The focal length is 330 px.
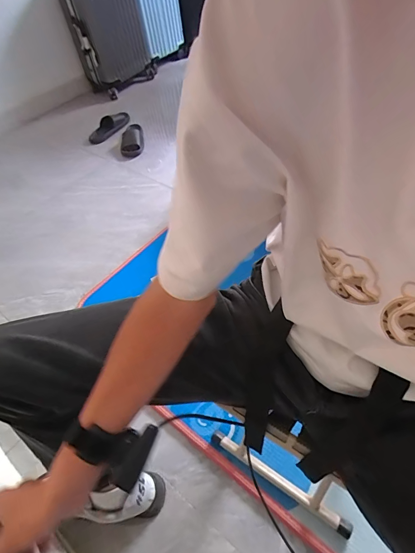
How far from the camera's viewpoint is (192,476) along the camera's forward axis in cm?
75.1

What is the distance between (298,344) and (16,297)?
1.03 m

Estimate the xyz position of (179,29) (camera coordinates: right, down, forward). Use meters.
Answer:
(-0.203, -1.769, 2.375)

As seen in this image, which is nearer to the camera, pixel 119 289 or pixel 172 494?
pixel 172 494

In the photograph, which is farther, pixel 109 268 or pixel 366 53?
pixel 109 268

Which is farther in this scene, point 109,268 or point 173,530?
point 109,268

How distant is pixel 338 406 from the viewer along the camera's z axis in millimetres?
358

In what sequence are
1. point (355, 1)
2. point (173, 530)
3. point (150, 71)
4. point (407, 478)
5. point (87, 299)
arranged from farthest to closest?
point (150, 71) > point (87, 299) > point (173, 530) > point (407, 478) > point (355, 1)

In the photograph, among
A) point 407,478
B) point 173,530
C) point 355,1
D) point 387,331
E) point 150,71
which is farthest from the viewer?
point 150,71

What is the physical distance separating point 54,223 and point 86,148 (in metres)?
0.55

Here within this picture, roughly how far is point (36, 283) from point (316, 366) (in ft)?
3.42

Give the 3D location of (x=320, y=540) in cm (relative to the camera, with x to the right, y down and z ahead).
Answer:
(22.4, 52.1, 64.7)

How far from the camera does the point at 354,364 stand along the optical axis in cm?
35.3

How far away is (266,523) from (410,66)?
79.7 cm

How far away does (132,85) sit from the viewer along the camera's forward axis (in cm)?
207.1

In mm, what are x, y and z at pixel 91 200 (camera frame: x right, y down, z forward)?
(-501, -330, 1428)

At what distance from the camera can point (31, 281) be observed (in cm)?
114.1

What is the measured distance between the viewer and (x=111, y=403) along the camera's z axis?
0.35 meters

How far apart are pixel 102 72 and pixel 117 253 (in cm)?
134.2

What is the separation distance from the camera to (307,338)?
1.243 feet

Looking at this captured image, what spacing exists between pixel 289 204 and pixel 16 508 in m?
0.41

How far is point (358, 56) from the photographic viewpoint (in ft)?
0.52

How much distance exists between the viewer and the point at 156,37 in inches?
85.34
